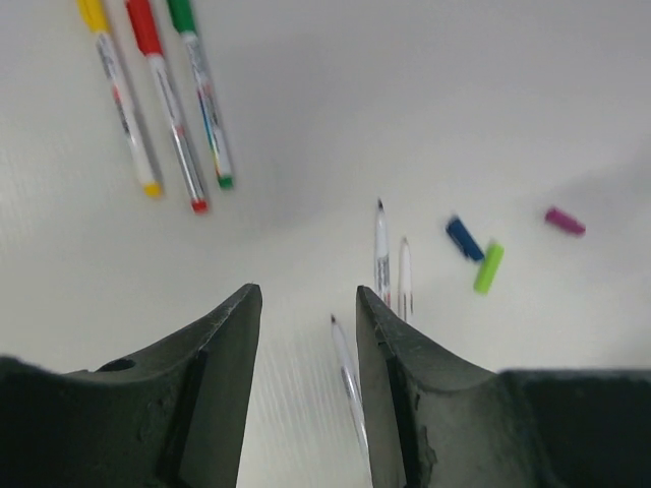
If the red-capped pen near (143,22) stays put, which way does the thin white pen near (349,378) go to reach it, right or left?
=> left
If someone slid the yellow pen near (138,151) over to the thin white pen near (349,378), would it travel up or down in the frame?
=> down
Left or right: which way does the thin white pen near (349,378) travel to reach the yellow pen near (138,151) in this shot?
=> left
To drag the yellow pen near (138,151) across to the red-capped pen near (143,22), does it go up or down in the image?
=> up
